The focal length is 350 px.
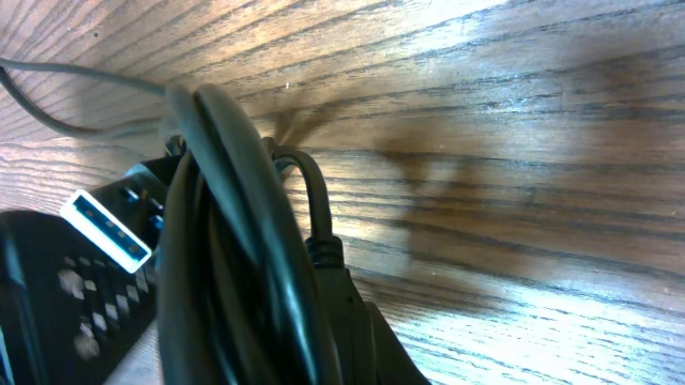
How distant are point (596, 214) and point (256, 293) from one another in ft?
0.26

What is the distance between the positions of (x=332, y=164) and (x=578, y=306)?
0.258 feet

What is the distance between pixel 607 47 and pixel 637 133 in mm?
19

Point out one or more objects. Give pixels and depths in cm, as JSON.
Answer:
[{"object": "silver plug", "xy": [107, 227], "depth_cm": 10.5}]

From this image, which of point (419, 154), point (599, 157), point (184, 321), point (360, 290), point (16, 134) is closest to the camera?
point (184, 321)

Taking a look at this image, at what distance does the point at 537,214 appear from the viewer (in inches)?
3.41

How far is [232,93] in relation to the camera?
0.13 meters

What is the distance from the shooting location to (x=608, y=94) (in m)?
0.07

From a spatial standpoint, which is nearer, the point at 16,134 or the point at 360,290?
the point at 360,290

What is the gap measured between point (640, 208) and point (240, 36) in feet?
0.40

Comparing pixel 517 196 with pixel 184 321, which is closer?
pixel 184 321

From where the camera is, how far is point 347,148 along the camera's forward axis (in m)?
0.11

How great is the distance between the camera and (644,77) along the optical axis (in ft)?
0.23

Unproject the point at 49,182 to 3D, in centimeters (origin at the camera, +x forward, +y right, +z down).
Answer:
(24.3, -20.4, -0.6)

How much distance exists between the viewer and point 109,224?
105 mm

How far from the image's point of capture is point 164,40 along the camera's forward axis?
139 mm

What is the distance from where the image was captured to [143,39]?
146mm

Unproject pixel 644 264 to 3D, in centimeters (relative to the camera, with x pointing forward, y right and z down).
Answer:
(7.8, 6.9, 1.7)
